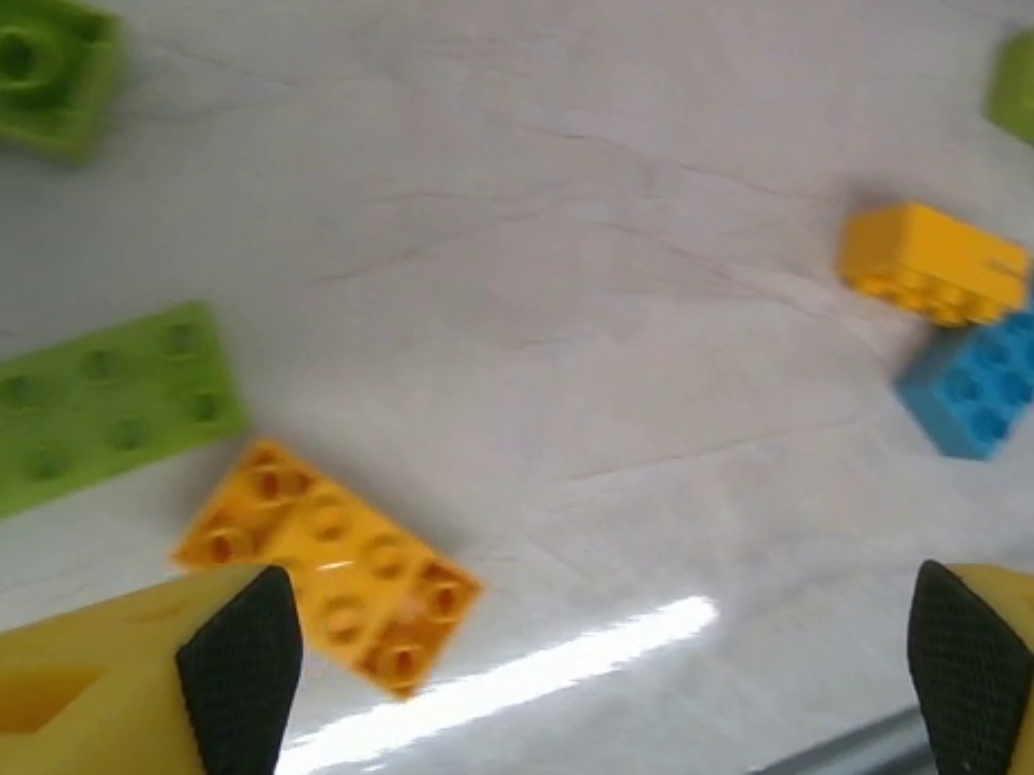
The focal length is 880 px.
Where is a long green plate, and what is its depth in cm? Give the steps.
Position in the image: (65, 417)
Endpoints: (47, 349), (94, 483)
Apparent span = sqrt((94 - 47)^2 + (483 - 349)^2) = 142 px
Real span ≈ 3.0 cm
Depth = focal length * real span / apparent span = 880 * 3.0 / 142 = 18.6 cm
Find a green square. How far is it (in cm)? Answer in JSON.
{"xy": [14, 59], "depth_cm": 18.1}
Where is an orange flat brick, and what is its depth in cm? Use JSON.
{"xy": [330, 564], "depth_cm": 19.3}
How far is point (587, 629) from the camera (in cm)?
23.5
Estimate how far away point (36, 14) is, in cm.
18.1
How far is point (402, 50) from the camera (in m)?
0.231
